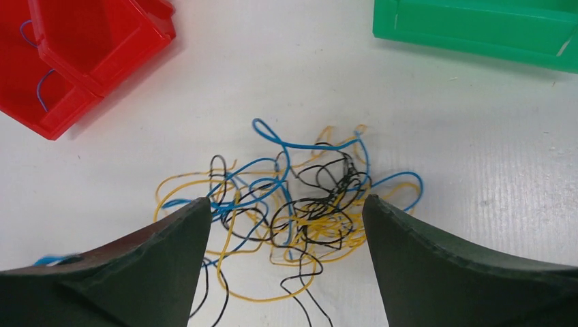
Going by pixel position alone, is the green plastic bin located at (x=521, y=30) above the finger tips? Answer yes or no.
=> Yes.
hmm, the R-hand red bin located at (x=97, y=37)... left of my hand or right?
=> Left, as far as I can tell.
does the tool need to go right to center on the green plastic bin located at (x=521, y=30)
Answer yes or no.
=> yes
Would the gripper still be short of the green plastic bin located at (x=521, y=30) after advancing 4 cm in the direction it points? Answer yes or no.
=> yes
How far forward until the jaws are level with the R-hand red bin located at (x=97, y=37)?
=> Around 27.3 cm forward.
